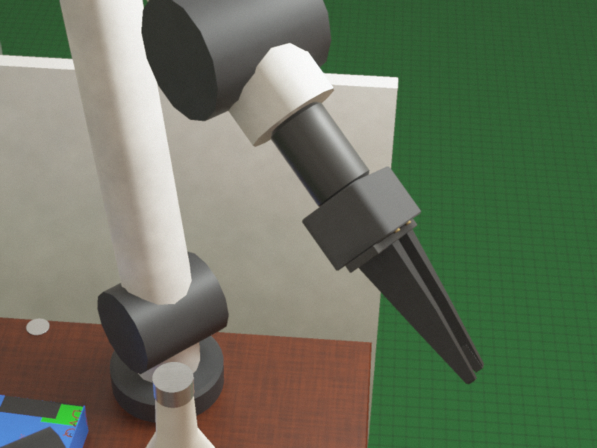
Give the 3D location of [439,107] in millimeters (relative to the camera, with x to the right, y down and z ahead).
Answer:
(353, -289, 3066)

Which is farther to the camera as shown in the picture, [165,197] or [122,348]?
[122,348]

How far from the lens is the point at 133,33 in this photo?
1050 mm

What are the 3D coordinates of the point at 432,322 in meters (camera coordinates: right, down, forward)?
(0.089, 0.066, 0.820)

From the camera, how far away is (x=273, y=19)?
820mm

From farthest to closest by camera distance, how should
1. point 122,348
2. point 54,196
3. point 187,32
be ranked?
point 54,196 > point 122,348 > point 187,32

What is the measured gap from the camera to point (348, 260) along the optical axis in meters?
0.803

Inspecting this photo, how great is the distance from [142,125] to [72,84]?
0.304 m

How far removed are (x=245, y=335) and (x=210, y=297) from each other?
0.155 meters

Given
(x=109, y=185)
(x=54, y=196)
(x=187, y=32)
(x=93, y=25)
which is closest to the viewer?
(x=187, y=32)

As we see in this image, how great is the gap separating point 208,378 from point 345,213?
0.505 meters

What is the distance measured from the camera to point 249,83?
32.32 inches

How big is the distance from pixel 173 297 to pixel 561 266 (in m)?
1.590

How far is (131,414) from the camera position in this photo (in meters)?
1.260

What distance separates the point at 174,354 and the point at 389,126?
14.23 inches

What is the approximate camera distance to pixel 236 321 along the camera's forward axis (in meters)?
1.585

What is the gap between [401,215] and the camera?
0.833 m

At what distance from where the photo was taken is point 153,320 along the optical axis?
1179mm

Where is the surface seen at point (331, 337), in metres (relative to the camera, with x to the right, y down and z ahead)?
(0.043, 0.147, 1.591)

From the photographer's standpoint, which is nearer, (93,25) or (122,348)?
(93,25)

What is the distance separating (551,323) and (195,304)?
1434 mm

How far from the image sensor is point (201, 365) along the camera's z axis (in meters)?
1.273
